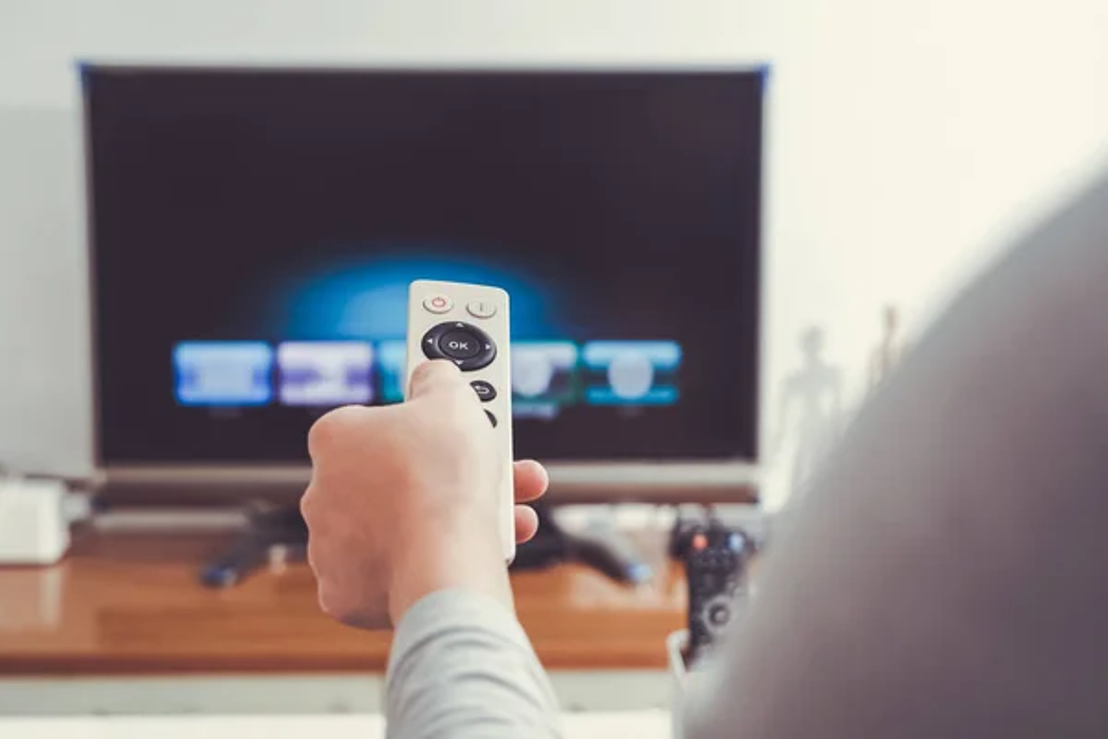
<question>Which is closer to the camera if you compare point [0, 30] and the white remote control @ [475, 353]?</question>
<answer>The white remote control @ [475, 353]</answer>
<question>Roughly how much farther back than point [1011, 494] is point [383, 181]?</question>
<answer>About 56.1cm</answer>
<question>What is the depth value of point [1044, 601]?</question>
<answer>About 41.2cm</answer>
